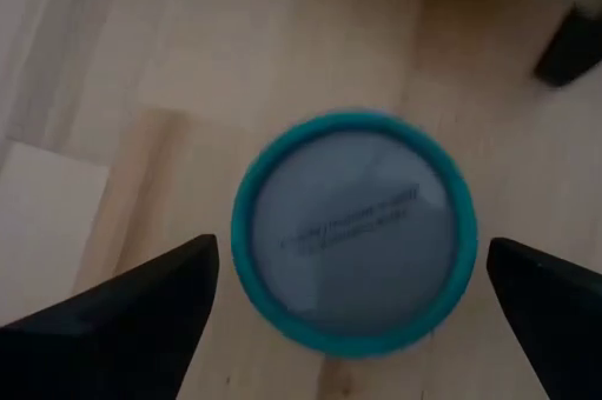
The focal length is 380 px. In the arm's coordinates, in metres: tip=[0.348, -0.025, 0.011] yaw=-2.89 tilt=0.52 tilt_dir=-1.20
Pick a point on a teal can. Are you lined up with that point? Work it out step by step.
Teal can: at (352, 232)
Going straight down, the gripper lands at: (363, 258)
Offset right in the image ≈ -0.002 m
Offset up in the image ≈ 0.007 m
Image right, in the arm's axes = (cos(yaw), sin(yaw)) = (cos(-2.89), sin(-2.89)) = (-0.969, -0.249)
Image up, in the arm's axes = (-sin(yaw), cos(yaw)) = (0.249, -0.969)
Move = offset right × image right + offset up × image up = -0.002 × (-0.969, -0.249) + 0.007 × (0.249, -0.969) = (0.004, -0.006) m
Goal = tip + move = (0.348, -0.025) + (0.004, -0.006) = (0.352, -0.031) m
Length of the move = √(0.004² + (-0.006)²) = 0.007 m
Lined up (within 0.02 m)? 0.007 < 0.02, so yes
